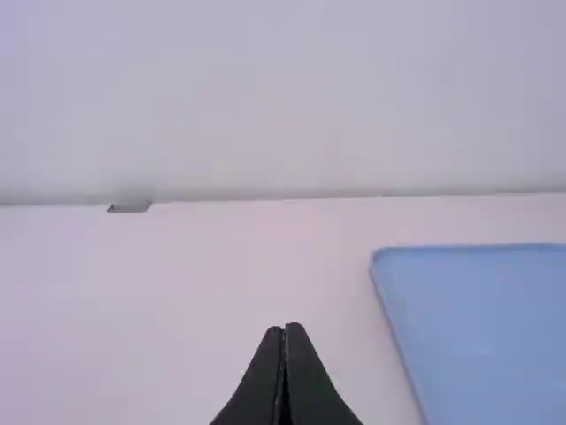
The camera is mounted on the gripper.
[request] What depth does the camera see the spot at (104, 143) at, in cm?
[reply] 55.3 cm
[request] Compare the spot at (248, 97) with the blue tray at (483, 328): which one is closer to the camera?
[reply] The blue tray at (483, 328)
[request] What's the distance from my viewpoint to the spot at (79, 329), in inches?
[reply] 13.6 in
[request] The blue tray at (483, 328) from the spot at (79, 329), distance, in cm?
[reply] 40.1 cm
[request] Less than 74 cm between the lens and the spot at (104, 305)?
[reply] Yes
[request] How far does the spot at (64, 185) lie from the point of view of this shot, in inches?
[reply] 23.1 in
